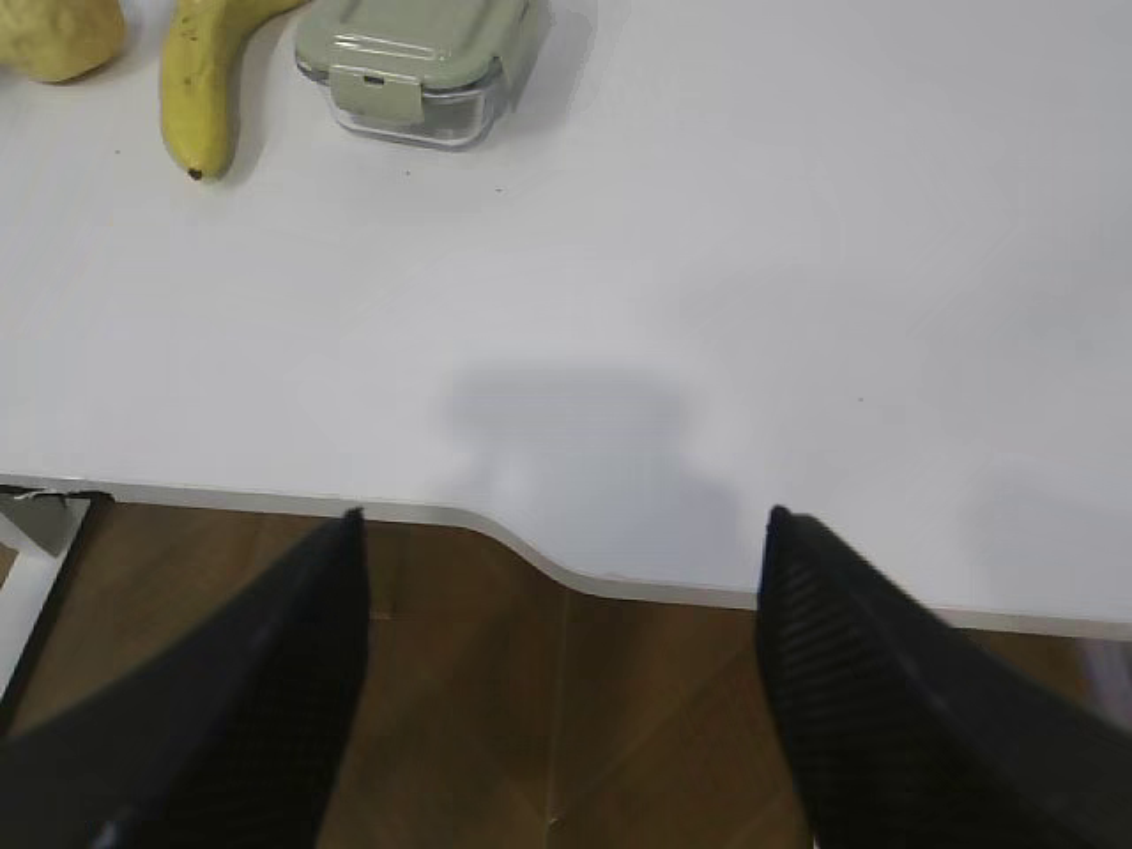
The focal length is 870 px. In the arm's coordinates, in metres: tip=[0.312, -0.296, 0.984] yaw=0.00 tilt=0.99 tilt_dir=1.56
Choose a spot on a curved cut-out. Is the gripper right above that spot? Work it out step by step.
Curved cut-out: at (566, 573)
Going straight down, the gripper lands at: (548, 789)
Gap right in the image ≈ 0.008 m
Gap up in the image ≈ 0.077 m
Image right, in the arm's axes = (cos(yaw), sin(yaw)) = (cos(0.00), sin(0.00)) = (1.000, 0.000)
Image up, in the arm's axes = (-sin(yaw), cos(yaw)) = (0.000, 1.000)
Move = gap right · image right + gap up · image up = 0.008 · (1.000, 0.000) + 0.077 · (0.000, 1.000) = (0.008, 0.077) m
Goal = tip + move = (0.312, -0.296) + (0.008, 0.077) = (0.320, -0.219) m
Distance to move = √(0.008² + 0.077²) = 0.077 m
Lined up (within 0.02 m)? 0.077 ≥ 0.02, so no
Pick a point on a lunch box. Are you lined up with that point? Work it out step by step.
Lunch box: at (421, 61)
Going straight down, the gripper lands at: (548, 789)
Gap right in the image ≈ -0.057 m
Gap up in the image ≈ 0.309 m
Image right, in the arm's axes = (cos(yaw), sin(yaw)) = (cos(0.00), sin(0.00)) = (1.000, 0.000)
Image up, in the arm's axes = (-sin(yaw), cos(yaw)) = (0.000, 1.000)
Move = gap right · image right + gap up · image up = -0.057 · (1.000, 0.000) + 0.309 · (0.000, 1.000) = (-0.057, 0.309) m
Goal = tip + move = (0.312, -0.296) + (-0.057, 0.309) = (0.255, 0.013) m
Distance to move = √((-0.057)² + 0.309²) = 0.314 m
Lined up (within 0.02 m)? 0.314 ≥ 0.02, so no
